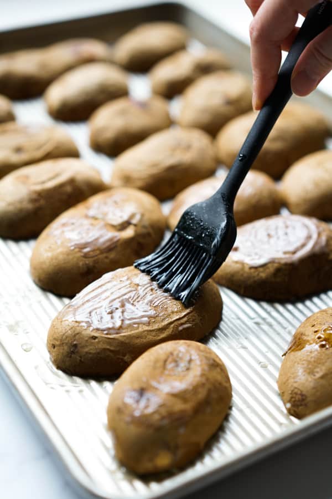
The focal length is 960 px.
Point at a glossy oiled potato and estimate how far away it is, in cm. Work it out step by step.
Pixel: (125, 323)
Opposite edges: (47, 343), (219, 298)
Span in the image = √((219 − 47)² + (343 − 298)²) = 178 px
True span ≈ 9.8 cm
Distance from the camera = focal length × true span ÷ span in the image = 960 × 9.8 ÷ 178 = 52.9 cm
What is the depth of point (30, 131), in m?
0.704
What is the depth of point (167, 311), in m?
0.530
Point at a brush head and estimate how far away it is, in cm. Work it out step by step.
Pixel: (192, 250)
Opposite edges: (162, 288), (229, 204)
Span in the image = √((229 − 162)² + (288 − 204)²) = 107 px
True span ≈ 6.0 cm
Distance from the camera = focal length × true span ÷ span in the image = 960 × 6.0 ÷ 107 = 53.8 cm
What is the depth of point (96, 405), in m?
0.508
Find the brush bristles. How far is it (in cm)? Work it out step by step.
Pixel: (179, 268)
Opposite edges: (134, 263), (214, 271)
Span in the image = √((214 − 134)² + (271 − 263)²) = 80 px
True span ≈ 4.6 cm
Distance from the camera = focal length × true span ÷ span in the image = 960 × 4.6 ÷ 80 = 55.2 cm
